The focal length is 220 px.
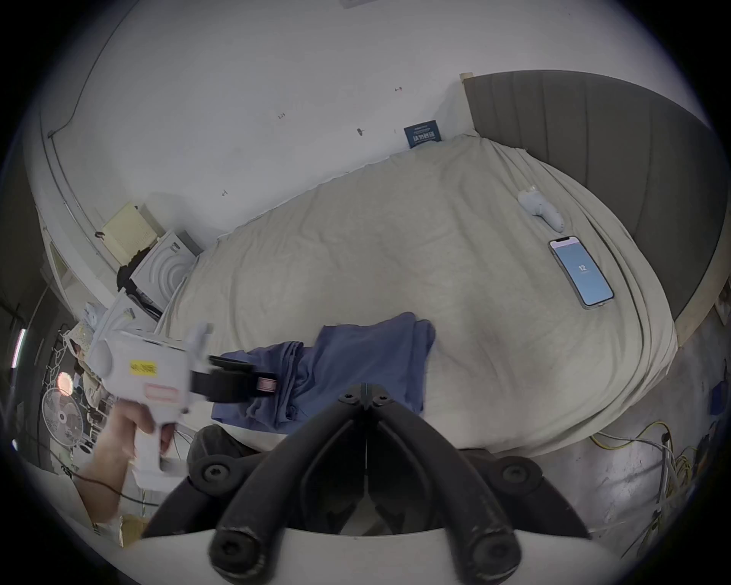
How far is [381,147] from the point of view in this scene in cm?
99.4

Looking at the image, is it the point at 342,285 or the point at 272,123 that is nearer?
the point at 342,285

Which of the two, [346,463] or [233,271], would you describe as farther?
[233,271]

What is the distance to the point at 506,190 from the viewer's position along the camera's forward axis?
403 millimetres

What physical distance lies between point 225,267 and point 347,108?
98.0 centimetres

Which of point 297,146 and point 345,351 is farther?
point 297,146

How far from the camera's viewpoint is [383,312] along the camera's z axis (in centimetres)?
35.6

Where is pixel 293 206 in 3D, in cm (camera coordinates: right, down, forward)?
(-35.0, -42.3, 96.7)

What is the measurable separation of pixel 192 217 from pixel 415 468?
1981 mm

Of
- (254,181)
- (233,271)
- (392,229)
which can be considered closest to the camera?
(392,229)

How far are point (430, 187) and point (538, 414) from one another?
1.867 feet

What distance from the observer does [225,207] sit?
1259 mm

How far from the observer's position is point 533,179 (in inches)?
14.76

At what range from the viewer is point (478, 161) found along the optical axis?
1.786 feet

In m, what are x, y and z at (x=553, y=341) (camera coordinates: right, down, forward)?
(0.245, 0.063, 0.208)

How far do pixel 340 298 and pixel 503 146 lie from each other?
0.742 metres

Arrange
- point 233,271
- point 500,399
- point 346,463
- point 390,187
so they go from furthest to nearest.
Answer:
point 233,271 > point 390,187 > point 500,399 > point 346,463

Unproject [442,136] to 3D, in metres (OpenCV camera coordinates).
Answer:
(0.410, -0.833, 0.915)

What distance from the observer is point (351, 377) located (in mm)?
276

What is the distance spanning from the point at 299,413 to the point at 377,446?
0.814ft

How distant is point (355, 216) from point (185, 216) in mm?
1625

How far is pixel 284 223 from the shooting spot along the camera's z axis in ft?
2.749

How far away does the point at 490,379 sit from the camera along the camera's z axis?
0.224m
